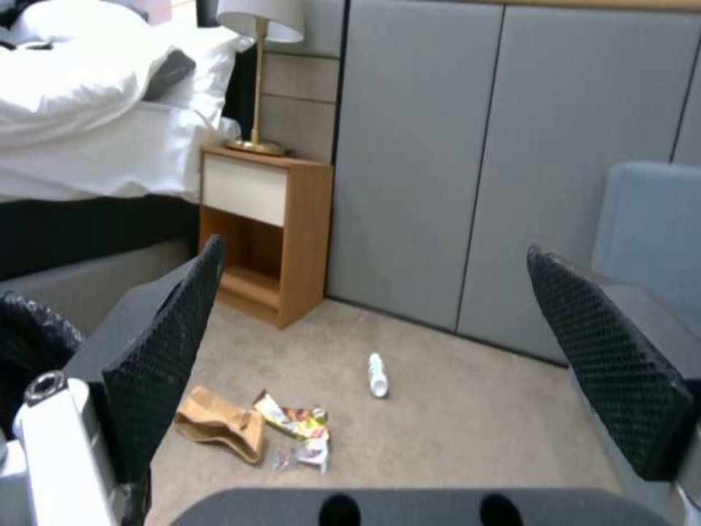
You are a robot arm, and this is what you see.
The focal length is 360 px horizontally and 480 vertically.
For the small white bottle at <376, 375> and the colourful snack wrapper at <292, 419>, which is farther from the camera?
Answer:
small white bottle
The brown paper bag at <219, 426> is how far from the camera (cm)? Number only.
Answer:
71.8
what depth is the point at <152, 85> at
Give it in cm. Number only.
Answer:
111.4
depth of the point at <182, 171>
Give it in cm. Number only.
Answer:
115.1
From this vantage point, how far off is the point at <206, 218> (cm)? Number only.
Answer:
130.2
